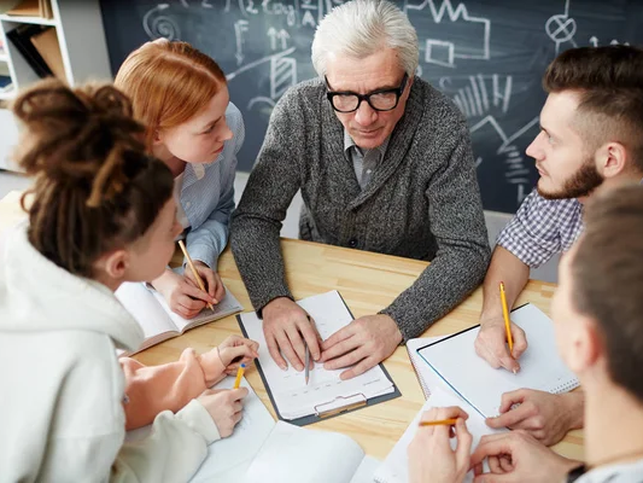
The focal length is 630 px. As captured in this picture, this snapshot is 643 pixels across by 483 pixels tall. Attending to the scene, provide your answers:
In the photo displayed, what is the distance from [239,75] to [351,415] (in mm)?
2163

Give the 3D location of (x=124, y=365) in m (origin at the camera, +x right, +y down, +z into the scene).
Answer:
(-0.36, 0.22, 1.14)

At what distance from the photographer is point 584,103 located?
4.23ft

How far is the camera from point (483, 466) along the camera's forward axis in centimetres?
103

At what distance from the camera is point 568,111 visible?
4.31 ft

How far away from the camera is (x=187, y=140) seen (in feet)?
4.56

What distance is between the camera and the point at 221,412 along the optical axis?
1.08 m

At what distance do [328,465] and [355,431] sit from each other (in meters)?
0.09

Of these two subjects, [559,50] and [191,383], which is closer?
[191,383]

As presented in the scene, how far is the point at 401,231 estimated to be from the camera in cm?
168

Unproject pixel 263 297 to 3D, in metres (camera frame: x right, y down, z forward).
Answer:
(-0.12, 0.12, 1.34)

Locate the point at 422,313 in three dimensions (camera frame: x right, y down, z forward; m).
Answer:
(0.21, 0.15, 1.30)

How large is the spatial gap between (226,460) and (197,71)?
796 mm

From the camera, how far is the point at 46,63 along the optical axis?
2945 millimetres

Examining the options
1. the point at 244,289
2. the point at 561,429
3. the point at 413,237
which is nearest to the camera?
the point at 561,429

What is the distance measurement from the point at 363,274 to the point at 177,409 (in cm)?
53

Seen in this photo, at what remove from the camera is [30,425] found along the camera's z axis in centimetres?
84

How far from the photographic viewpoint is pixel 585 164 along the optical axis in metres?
1.33

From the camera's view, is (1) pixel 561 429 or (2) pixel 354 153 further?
(2) pixel 354 153

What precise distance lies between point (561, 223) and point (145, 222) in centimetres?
99

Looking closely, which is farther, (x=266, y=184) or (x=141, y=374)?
(x=266, y=184)

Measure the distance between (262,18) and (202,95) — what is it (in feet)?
5.06

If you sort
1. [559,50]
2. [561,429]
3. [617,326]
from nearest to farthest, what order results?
1. [617,326]
2. [561,429]
3. [559,50]
